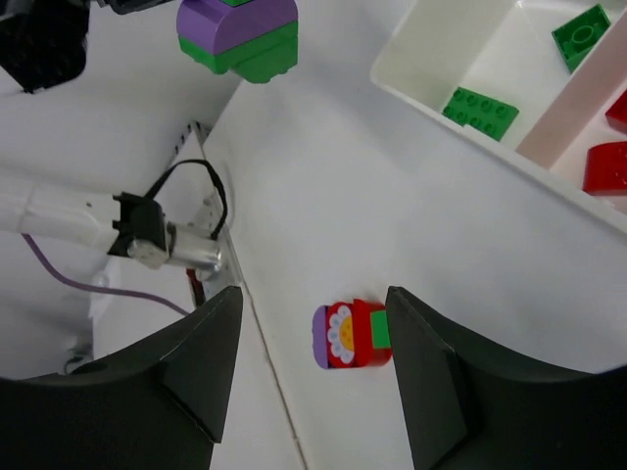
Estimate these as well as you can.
If the purple plastic toy brick at [217, 26] got shoved away from the red lego at [605, 166], would it move to the right from the camera's view?

No

Scanning the image left to right, which of the red lego at [605, 166] or the long green lego brick at [225, 61] would the arm reach last?

The red lego

